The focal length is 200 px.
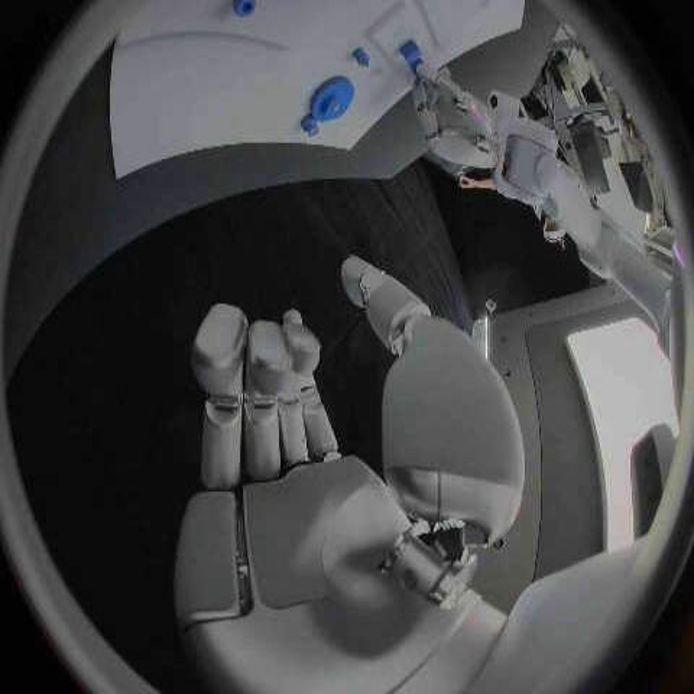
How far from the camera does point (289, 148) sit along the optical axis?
243mm

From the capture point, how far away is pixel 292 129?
20.4 centimetres

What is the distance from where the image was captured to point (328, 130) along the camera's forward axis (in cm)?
24.9

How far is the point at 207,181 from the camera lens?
0.192m

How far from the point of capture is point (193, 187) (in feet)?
0.592

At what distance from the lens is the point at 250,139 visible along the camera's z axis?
0.178 metres

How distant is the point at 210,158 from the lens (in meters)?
0.161

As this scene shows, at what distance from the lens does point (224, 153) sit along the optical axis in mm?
172

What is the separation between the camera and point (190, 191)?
18.3 centimetres
